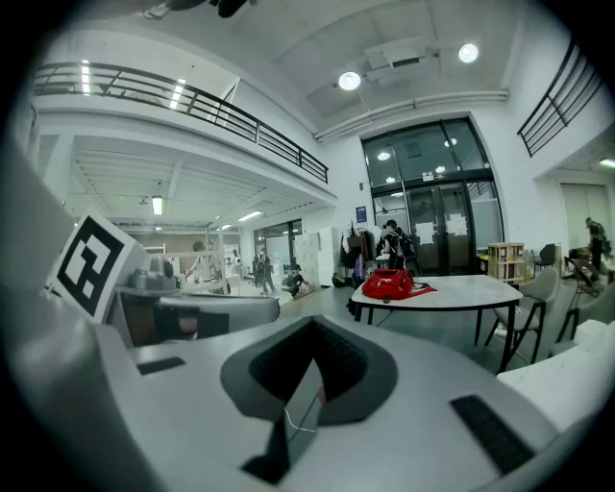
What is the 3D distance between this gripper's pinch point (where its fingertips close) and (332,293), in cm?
359.5

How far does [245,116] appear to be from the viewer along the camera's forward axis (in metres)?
2.184

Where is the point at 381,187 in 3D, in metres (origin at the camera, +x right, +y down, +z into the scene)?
(1.961, -1.632, 3.770)

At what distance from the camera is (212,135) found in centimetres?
144.6

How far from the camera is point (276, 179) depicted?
8.078 ft

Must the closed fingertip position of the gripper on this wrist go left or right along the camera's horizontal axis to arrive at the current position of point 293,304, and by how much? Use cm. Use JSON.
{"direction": "left", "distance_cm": 44.6}

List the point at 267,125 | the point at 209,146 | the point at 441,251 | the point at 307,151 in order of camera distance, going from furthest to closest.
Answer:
the point at 307,151
the point at 441,251
the point at 267,125
the point at 209,146

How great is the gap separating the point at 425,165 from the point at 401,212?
1.527 m

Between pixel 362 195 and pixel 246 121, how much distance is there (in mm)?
3324

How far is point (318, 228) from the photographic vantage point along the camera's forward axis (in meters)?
4.655

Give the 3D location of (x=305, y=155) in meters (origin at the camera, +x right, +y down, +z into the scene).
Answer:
(-0.229, -2.482, 3.633)

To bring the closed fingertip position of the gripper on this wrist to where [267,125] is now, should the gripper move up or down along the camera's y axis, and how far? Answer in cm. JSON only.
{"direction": "up", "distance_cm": 258.7}

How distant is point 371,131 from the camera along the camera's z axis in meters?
3.568

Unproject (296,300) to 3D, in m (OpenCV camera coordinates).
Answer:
(-0.417, 1.372, 3.432)

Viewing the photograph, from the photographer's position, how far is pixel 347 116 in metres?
3.620

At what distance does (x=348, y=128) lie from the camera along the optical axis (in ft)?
11.904

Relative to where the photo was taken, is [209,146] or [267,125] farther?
[267,125]

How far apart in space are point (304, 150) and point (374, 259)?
3.352 meters

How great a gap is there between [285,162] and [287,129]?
1.578 meters

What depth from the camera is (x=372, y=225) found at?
12.178ft

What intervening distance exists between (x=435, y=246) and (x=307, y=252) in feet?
11.616

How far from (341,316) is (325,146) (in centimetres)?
508.9

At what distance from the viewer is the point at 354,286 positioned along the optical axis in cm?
345.1

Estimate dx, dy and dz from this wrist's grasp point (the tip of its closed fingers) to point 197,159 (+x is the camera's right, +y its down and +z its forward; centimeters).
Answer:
(-156.2, -120.3, 137.8)

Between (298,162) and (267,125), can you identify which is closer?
(267,125)

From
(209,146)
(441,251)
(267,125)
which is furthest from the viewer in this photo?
(441,251)

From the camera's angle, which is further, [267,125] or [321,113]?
[321,113]
